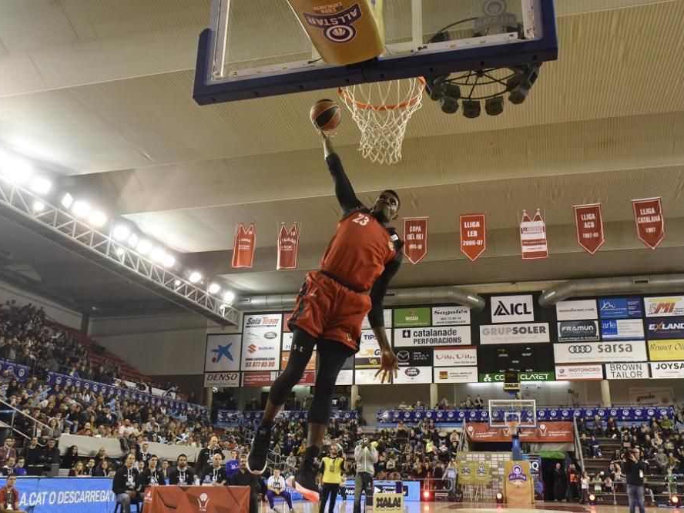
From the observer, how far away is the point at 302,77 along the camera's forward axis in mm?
4623

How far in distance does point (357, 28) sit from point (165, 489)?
584cm

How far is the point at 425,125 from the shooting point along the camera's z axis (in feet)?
43.4

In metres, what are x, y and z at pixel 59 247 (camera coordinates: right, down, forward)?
(-10.72, -0.34, 22.59)

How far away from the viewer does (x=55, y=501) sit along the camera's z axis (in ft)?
32.2

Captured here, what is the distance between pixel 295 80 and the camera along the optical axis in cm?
464

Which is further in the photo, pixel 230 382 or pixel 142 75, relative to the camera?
pixel 230 382

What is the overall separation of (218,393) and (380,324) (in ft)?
92.5

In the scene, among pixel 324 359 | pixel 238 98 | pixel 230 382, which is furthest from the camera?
pixel 230 382

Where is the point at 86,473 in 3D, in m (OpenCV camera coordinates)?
(-5.53, 4.70, 12.87)

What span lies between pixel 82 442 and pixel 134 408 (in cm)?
705

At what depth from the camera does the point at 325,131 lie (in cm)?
381

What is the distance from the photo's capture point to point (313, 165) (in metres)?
16.0

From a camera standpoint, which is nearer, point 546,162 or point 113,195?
point 546,162

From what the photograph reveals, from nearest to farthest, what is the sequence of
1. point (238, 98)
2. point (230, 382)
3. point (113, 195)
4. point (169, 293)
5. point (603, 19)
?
point (238, 98)
point (603, 19)
point (113, 195)
point (169, 293)
point (230, 382)

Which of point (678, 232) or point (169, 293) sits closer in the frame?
point (678, 232)

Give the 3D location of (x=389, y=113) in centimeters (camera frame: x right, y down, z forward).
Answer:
(95, -286, 1179)

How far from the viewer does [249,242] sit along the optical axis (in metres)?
18.8

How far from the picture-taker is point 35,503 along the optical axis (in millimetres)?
9444

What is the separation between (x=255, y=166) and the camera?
654 inches

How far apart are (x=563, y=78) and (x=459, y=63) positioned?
8.36 metres

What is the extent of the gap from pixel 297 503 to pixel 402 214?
9.65 m

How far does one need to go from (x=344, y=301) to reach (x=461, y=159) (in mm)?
12587
